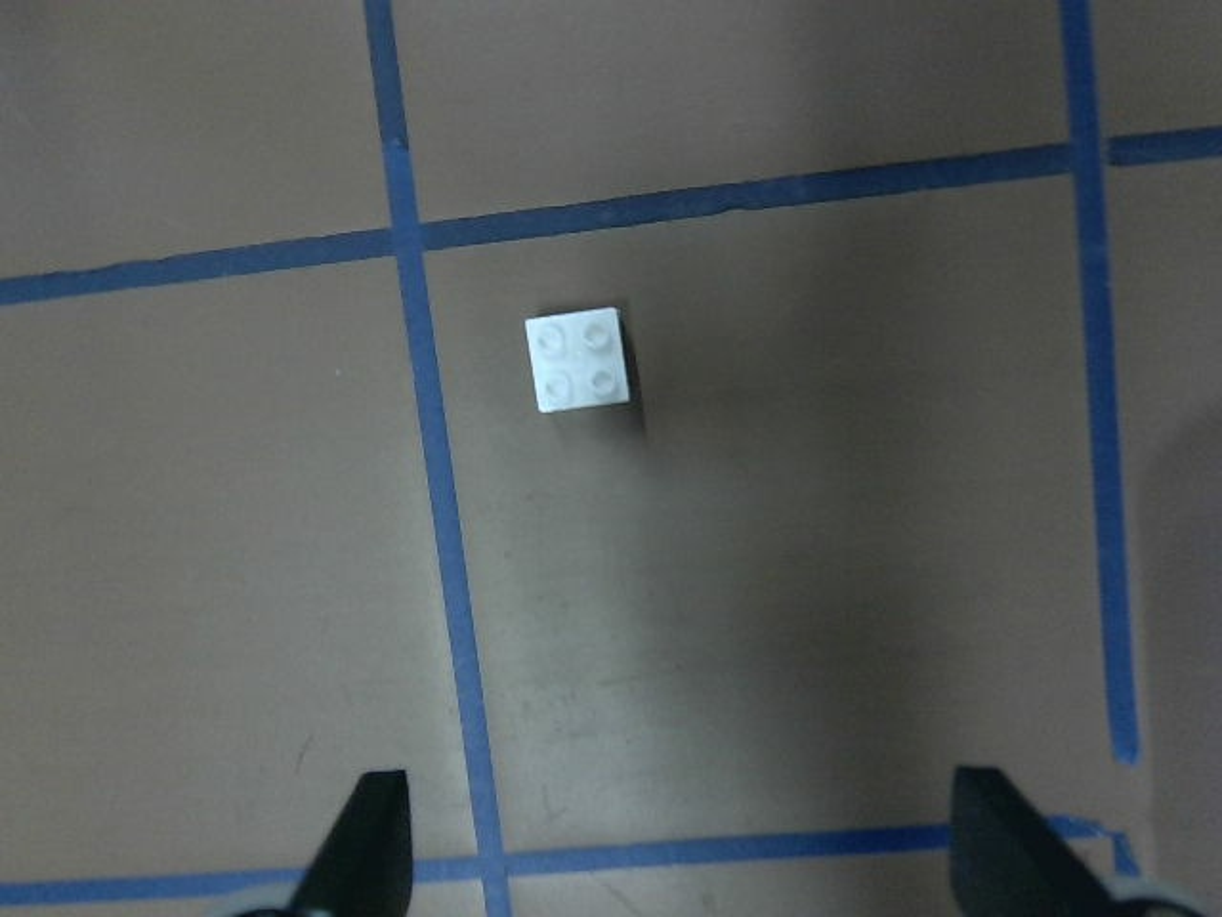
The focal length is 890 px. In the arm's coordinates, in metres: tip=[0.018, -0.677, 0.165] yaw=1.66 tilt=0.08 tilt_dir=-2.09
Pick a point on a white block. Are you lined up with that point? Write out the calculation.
White block: at (579, 367)
Going straight down, the gripper lands at: (682, 580)
Gap right in the picture ≈ -0.035 m
Gap up in the picture ≈ 0.080 m
Picture right, in the arm's axes = (cos(yaw), sin(yaw)) = (cos(1.66), sin(1.66)) = (-0.089, 0.996)
Picture up, in the arm's axes = (-sin(yaw), cos(yaw)) = (-0.996, -0.089)
Move = gap right × picture right + gap up × picture up = -0.035 × (-0.089, 0.996) + 0.080 × (-0.996, -0.089) = (-0.077, -0.042) m
Goal = tip + move = (0.018, -0.677) + (-0.077, -0.042) = (-0.059, -0.719) m
Distance to move = √((-0.077)² + (-0.042)²) = 0.088 m
Lined up (within 0.02 m)? 0.088 ≥ 0.02, so no
